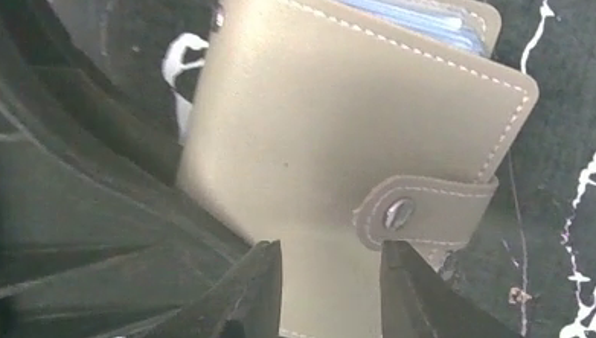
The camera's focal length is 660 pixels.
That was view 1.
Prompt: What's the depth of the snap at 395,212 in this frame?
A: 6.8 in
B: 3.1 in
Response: A: 6.8 in

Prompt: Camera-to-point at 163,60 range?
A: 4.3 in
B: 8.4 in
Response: B: 8.4 in

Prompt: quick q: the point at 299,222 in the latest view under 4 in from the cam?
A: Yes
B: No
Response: B: No

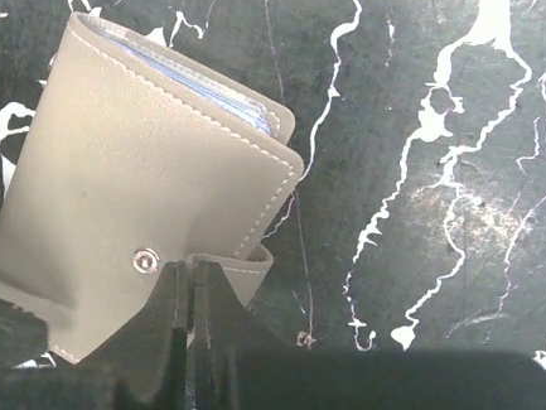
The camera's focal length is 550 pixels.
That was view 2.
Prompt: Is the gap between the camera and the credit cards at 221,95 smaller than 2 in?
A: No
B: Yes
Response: A: No

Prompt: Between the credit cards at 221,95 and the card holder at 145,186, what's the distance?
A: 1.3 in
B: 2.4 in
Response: A: 1.3 in

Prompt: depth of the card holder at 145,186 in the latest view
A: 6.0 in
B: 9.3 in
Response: A: 6.0 in

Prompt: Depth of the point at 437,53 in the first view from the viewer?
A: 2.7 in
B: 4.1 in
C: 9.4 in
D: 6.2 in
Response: D: 6.2 in

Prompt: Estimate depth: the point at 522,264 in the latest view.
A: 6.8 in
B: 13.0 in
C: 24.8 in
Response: A: 6.8 in

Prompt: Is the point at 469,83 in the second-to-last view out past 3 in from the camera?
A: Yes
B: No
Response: A: Yes

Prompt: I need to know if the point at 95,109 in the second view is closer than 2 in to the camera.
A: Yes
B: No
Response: B: No

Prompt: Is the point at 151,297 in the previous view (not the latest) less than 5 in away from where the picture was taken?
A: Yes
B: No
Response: B: No

